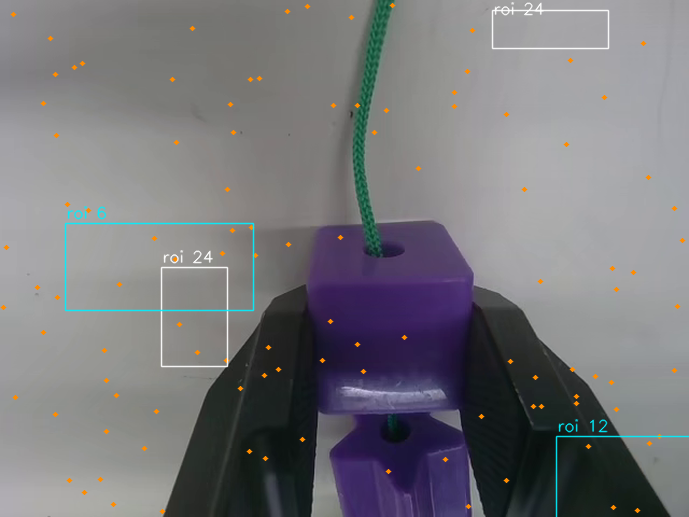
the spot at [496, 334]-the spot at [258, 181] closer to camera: the spot at [496, 334]
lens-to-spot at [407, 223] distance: 0.095 metres
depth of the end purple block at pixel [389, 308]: 0.077 metres
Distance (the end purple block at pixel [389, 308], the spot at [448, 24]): 0.056 metres
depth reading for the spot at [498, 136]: 0.091 metres
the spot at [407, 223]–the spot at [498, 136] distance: 0.027 metres
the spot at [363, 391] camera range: 0.084 metres
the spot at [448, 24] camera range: 0.082 metres
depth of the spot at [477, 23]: 0.082 metres
